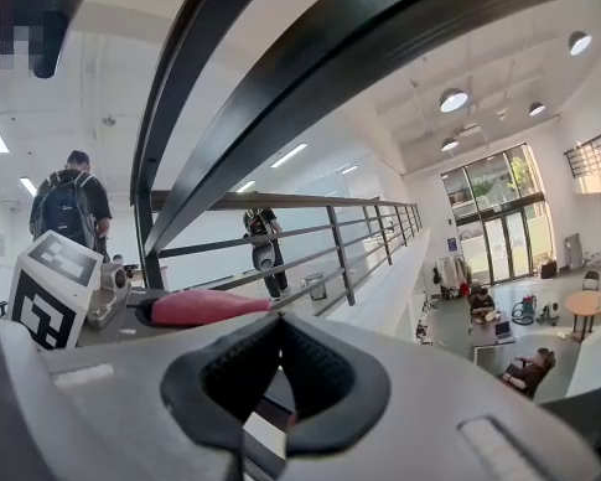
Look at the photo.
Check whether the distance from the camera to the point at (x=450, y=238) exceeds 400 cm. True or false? true
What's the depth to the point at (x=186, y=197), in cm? 14.1
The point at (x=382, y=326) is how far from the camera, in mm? 1219
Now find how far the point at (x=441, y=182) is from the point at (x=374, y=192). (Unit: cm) 324.2
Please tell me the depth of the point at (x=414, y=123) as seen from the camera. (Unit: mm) 4233
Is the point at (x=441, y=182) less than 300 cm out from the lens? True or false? false
